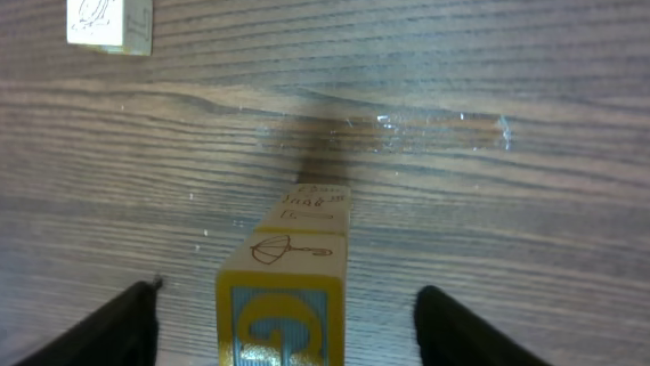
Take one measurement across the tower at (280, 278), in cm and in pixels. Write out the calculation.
Actual size ≈ 2.8 cm
Opposite edges: (217, 276), (345, 282)
Size in the image = √((345 − 217)² + (282 − 276)²) = 128 px
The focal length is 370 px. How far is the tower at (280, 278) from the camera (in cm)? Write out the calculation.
Distance = focal length × actual size / size in the image = 370 × 2.8 / 128 = 8.1 cm
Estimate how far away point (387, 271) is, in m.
0.203
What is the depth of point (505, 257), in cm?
19.3
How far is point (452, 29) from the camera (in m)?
0.184
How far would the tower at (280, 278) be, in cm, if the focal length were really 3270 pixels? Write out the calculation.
Distance = focal length × actual size / size in the image = 3270 × 2.8 / 128 = 71.5 cm
